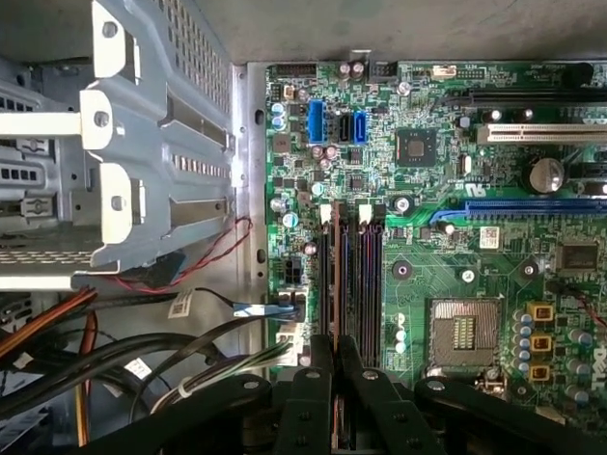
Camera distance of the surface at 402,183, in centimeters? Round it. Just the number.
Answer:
22
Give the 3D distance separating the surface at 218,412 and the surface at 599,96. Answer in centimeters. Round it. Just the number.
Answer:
25
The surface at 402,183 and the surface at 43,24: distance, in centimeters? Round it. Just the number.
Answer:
19
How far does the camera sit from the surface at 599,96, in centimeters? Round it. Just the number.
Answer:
21
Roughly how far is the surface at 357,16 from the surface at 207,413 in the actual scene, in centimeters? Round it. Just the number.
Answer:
17
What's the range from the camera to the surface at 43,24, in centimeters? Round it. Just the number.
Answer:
17
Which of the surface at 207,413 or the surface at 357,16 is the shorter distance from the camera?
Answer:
surface at 207,413
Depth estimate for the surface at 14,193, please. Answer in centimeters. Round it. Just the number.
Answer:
20
